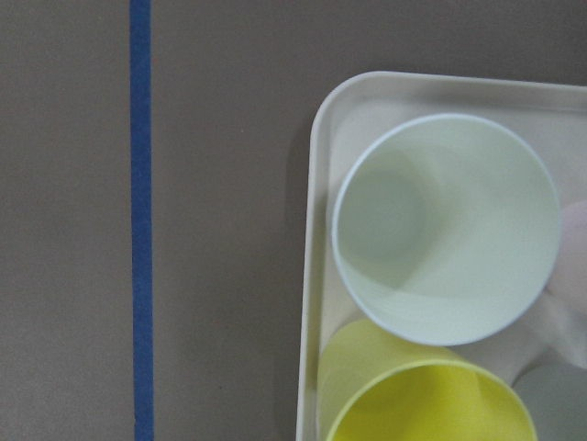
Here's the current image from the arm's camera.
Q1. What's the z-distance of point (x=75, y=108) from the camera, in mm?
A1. 209 millimetres

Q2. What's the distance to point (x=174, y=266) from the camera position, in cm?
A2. 21.8 centimetres

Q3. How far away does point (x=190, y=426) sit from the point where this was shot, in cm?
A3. 22.5 centimetres

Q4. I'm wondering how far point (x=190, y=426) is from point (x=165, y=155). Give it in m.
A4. 0.142 metres

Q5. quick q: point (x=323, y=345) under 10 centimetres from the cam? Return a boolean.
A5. false

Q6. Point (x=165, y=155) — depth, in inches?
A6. 8.4 inches

